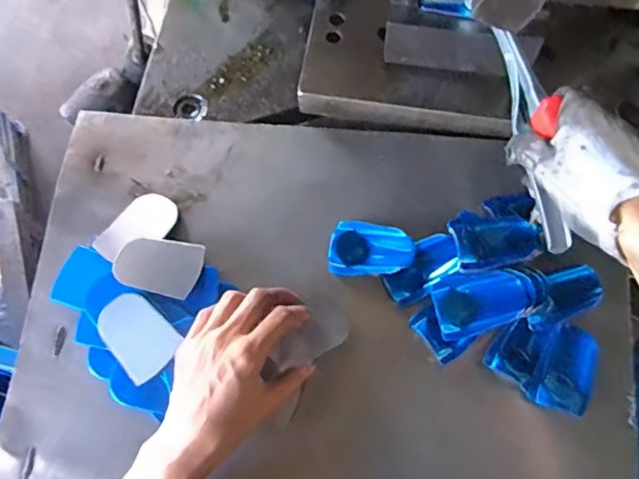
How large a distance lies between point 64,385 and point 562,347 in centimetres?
38.3

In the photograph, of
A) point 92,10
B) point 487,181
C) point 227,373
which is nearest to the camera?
point 227,373

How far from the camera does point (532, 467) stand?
0.477 m

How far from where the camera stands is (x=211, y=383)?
1.104 feet

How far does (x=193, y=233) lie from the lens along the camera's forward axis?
0.447 m

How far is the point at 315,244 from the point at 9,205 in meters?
0.469

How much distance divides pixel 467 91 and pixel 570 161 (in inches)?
6.64

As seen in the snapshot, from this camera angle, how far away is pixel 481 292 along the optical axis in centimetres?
38.7

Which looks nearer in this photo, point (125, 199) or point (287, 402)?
point (287, 402)

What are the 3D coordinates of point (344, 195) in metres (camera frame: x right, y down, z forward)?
(0.022, -0.036, 0.449)

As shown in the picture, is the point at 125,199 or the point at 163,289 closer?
the point at 163,289

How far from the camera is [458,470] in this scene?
528mm

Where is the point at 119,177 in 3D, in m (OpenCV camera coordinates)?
(-0.172, -0.053, 0.475)

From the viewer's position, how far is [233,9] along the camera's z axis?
1.768 ft

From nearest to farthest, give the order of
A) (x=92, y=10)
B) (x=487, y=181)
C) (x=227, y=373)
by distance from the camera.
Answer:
(x=227, y=373) < (x=487, y=181) < (x=92, y=10)

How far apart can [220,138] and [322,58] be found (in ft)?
0.380

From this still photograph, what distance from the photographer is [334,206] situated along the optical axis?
445mm

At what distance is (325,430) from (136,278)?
18.5 centimetres

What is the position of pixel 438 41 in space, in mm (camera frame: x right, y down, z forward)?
(98, -161, 445)

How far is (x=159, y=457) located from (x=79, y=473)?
0.102 metres

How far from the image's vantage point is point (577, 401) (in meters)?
0.380

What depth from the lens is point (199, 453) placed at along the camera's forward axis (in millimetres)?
328

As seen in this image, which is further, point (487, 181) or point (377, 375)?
point (487, 181)
